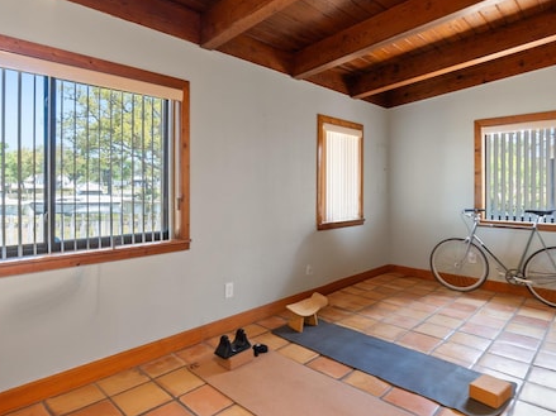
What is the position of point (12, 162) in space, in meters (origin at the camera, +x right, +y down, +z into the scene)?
(-1.49, -0.26, 1.93)

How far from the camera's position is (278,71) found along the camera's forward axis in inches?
131

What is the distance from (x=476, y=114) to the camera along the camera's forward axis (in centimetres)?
425

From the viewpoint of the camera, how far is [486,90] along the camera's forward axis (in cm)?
417

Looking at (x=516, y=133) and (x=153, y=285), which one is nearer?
(x=153, y=285)

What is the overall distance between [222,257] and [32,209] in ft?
4.56

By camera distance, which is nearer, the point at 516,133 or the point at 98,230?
the point at 98,230

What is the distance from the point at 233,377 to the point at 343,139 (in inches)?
117

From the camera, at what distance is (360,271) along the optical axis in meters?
4.54

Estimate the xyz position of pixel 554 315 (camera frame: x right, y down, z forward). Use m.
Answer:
(2.64, 1.03, 3.44)

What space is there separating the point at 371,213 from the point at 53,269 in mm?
3704

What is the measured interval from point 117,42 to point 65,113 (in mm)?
594

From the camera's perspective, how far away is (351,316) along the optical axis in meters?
3.38

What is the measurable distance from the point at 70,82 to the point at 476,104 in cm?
427

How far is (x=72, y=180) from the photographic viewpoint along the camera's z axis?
2.15 m

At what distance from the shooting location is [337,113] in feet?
13.4

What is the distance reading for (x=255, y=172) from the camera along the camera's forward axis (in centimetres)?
316

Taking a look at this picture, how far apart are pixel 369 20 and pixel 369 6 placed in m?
0.17

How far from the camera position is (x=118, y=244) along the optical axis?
2397 mm

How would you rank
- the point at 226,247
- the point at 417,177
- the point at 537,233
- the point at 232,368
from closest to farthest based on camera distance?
the point at 232,368
the point at 226,247
the point at 537,233
the point at 417,177

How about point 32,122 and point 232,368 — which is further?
point 232,368

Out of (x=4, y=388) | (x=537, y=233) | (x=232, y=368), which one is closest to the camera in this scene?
(x=4, y=388)

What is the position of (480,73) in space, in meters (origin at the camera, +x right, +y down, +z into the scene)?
(2.36, -1.57, 4.10)
